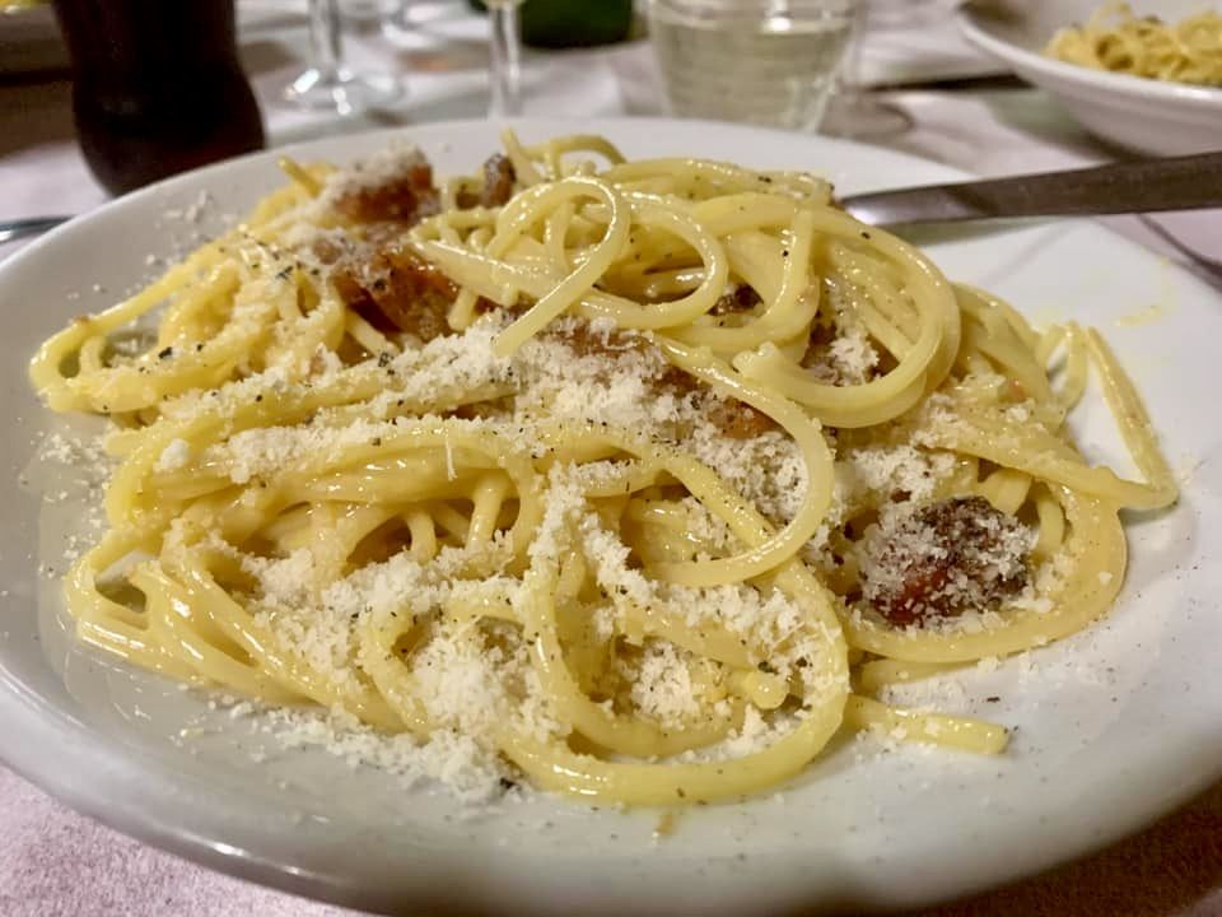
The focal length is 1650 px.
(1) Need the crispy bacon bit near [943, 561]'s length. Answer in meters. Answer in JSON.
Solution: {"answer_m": 0.027}
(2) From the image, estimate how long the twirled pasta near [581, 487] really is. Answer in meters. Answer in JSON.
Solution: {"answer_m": 0.185}
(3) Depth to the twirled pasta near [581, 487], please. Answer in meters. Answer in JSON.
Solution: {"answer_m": 0.261}
